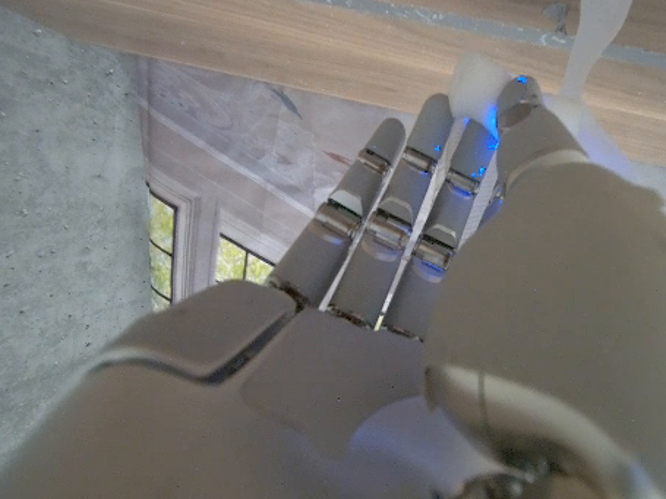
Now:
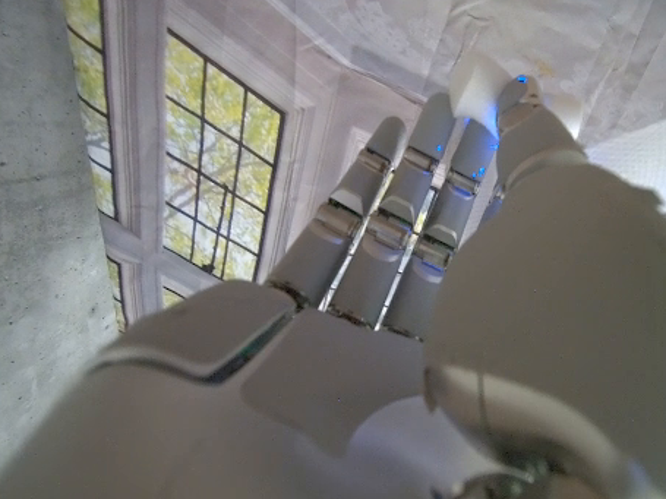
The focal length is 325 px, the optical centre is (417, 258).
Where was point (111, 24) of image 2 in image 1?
[181, 236]
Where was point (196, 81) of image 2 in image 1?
[240, 268]
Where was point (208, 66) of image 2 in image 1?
[249, 256]
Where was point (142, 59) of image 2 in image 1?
[201, 257]
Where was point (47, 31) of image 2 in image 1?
[134, 237]
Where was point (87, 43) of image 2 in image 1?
[162, 251]
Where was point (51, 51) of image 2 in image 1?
[135, 251]
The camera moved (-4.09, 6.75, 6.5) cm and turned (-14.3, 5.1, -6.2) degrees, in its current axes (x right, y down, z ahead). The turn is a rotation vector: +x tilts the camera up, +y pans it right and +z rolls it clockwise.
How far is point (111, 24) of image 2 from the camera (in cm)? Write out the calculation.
Same point in image 1: (181, 236)
Lens distortion: small, but non-square pixels can throw off triangulation
Depth by eye: about 41.5 cm
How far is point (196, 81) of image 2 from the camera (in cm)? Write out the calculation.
Same point in image 1: (240, 268)
Lens distortion: small, but non-square pixels can throw off triangulation
Depth by eye: about 43.0 cm
